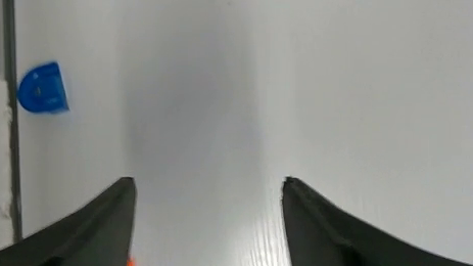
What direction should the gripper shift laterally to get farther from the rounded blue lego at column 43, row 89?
Right.
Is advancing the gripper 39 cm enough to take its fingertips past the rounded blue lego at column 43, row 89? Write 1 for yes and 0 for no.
1
